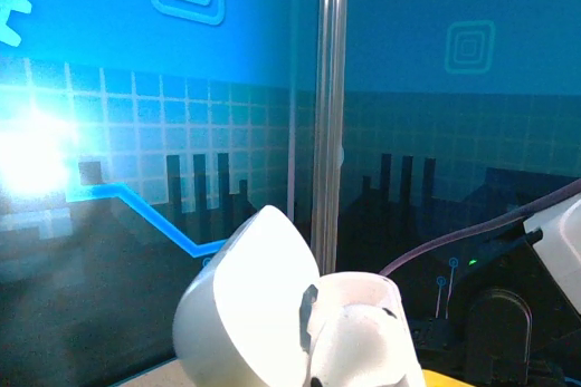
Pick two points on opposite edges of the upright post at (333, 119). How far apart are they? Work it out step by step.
True span: about 5.2 cm
Edges: (316, 119), (343, 120)
Apparent span = sqrt((343 - 316)^2 + (120 - 119)^2) = 27 px
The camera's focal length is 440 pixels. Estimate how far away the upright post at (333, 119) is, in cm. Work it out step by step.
Depth = focal length * true span / apparent span = 440 * 5.2 / 27 = 84.7 cm
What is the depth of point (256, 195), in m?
0.738
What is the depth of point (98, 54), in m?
0.503
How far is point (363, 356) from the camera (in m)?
0.067
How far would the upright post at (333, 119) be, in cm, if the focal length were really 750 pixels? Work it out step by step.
Depth = focal length * true span / apparent span = 750 * 5.2 / 27 = 144.4 cm
